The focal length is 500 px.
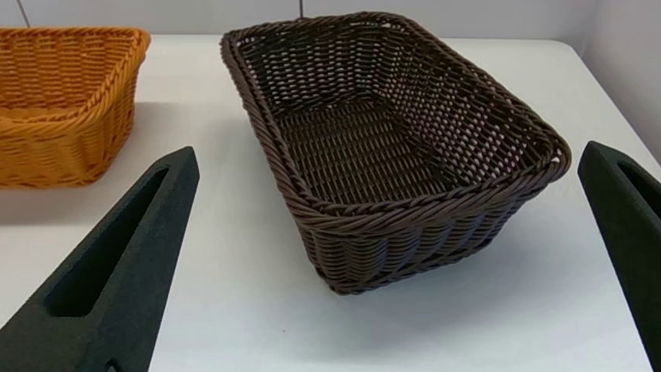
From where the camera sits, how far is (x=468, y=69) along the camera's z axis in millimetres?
411

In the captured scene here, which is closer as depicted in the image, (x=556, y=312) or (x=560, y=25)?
(x=556, y=312)

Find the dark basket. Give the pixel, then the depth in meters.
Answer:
[388,139], 0.485 meters

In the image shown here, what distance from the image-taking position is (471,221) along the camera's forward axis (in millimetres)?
314

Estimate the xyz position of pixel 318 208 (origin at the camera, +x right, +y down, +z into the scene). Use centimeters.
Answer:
(-0.7, 1.3, 27.6)

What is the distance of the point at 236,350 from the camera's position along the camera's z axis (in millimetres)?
315

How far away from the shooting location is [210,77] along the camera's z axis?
607 millimetres

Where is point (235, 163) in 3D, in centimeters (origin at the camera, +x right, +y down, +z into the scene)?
(-8.9, -2.1, 47.1)

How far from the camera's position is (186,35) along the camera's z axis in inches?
27.91

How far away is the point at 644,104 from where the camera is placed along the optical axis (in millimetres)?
545

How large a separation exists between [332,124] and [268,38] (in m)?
0.106

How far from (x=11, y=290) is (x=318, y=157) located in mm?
261

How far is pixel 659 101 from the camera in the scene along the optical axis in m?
0.517

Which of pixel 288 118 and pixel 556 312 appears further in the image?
pixel 288 118

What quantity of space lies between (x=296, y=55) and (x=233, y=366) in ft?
1.049

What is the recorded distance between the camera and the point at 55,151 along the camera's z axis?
0.405 m

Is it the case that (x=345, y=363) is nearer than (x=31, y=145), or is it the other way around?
(x=345, y=363)

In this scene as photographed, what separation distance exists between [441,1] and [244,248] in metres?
0.454
